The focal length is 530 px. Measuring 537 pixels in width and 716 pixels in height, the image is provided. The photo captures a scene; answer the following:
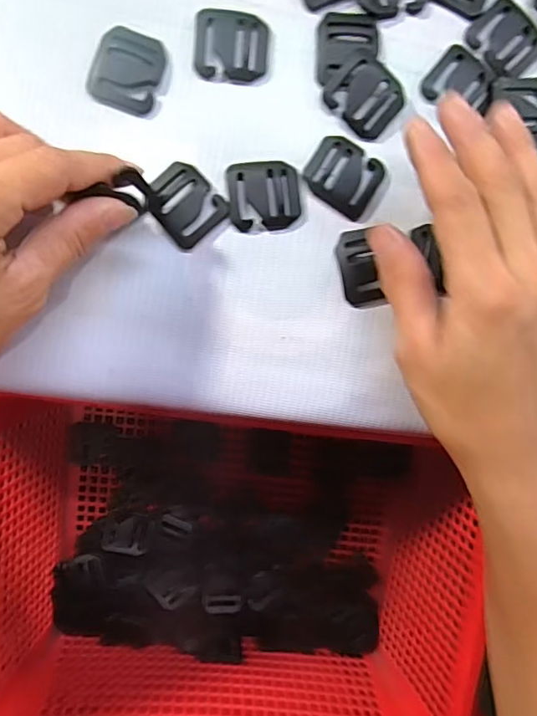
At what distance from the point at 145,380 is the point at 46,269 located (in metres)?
0.069

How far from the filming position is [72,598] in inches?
14.65

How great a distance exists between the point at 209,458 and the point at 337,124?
236mm

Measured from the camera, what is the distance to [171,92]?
25.2 centimetres

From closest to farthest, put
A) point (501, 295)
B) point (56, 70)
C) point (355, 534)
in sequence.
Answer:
point (501, 295) → point (56, 70) → point (355, 534)

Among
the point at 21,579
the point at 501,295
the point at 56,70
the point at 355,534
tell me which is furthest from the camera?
the point at 355,534

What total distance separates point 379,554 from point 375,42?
1.123 ft

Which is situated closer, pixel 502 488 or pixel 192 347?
pixel 502 488

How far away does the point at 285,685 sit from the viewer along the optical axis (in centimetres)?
37.0

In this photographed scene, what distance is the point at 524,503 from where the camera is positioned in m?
0.210

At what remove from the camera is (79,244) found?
0.212 meters

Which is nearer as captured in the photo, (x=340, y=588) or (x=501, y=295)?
(x=501, y=295)

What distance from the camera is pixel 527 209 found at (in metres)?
0.214

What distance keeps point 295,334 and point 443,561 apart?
0.651 ft

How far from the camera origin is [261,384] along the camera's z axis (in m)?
0.258

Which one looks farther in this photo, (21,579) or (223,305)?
(21,579)

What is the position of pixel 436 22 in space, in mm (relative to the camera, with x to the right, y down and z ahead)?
(82, -165, 266)

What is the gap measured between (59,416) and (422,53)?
308 mm

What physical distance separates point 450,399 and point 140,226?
15.8 cm

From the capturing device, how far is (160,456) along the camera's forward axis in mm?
380

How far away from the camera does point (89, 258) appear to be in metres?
0.246

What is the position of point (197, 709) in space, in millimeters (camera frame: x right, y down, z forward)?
(-46, 230, 341)

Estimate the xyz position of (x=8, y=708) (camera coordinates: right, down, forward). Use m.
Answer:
(-0.162, 0.219, 0.324)
